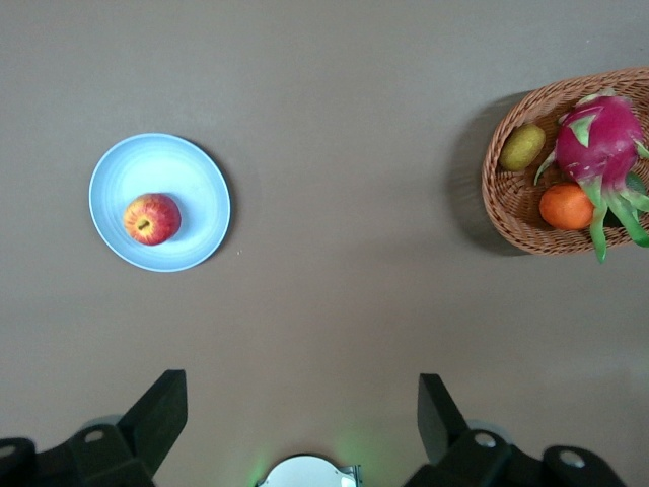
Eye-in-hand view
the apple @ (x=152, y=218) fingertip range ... 43.8 cm
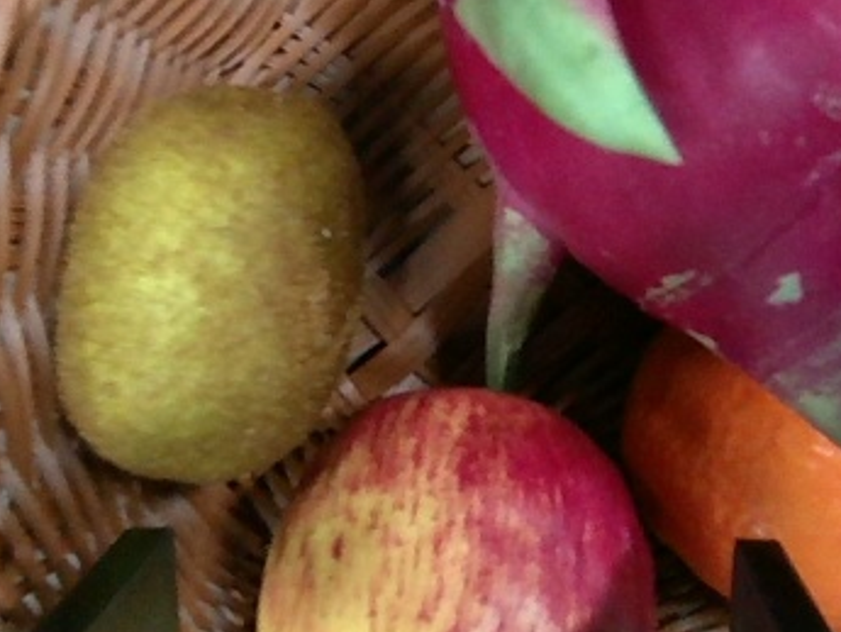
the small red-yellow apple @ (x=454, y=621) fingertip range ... 1.9 cm
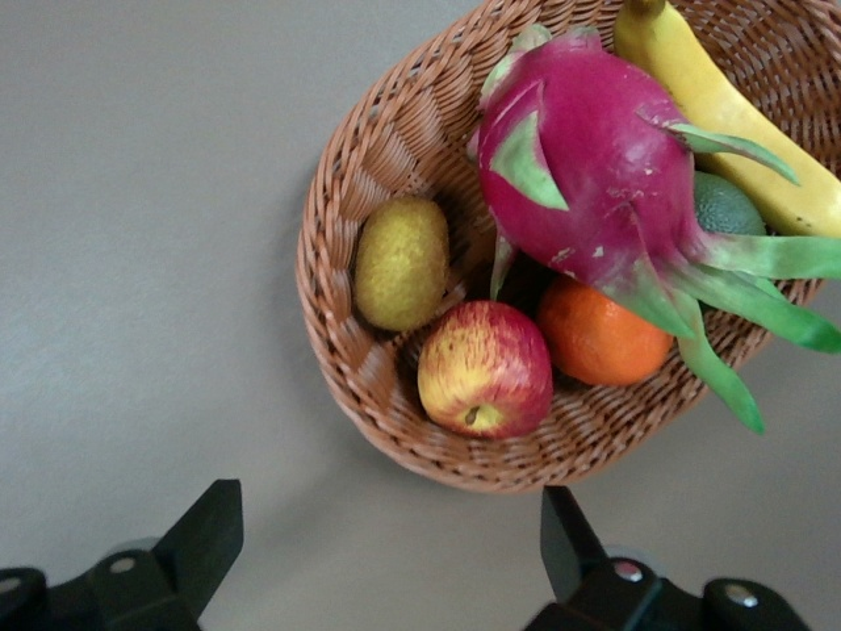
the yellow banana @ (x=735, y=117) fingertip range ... 28.4 cm
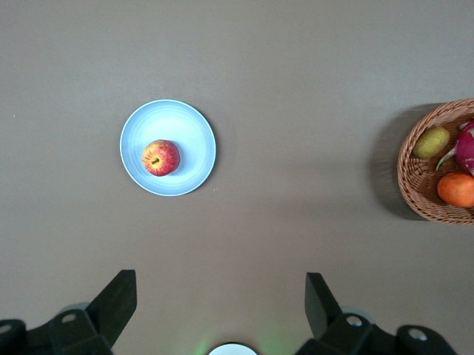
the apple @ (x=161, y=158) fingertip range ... 42.7 cm
